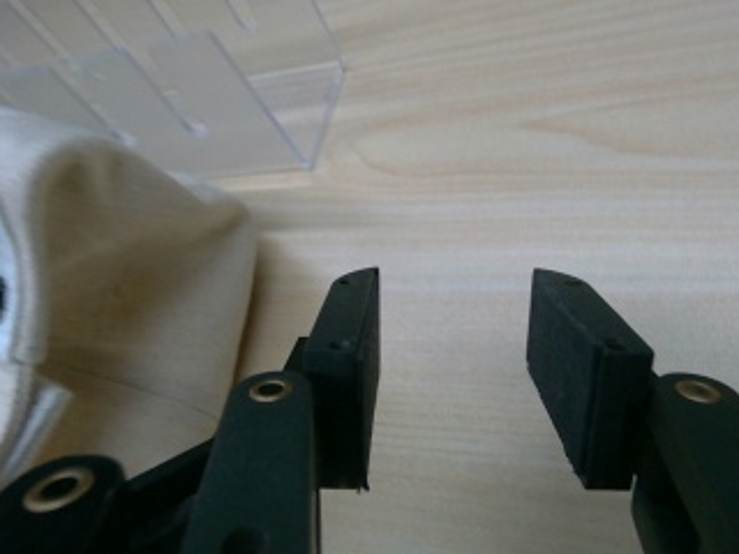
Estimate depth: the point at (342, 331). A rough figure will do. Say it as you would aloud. eight centimetres
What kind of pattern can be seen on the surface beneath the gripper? Light wood grain
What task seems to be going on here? An open gripper is hovering over a tabletop, perhaps about to handle a nearby object, though the exact task isn't clear.
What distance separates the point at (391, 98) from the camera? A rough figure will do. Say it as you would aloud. twenty-two centimetres
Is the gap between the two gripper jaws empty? Yes, it's empty.
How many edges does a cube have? Twelve edges
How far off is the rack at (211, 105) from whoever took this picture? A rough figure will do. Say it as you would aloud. nineteen centimetres
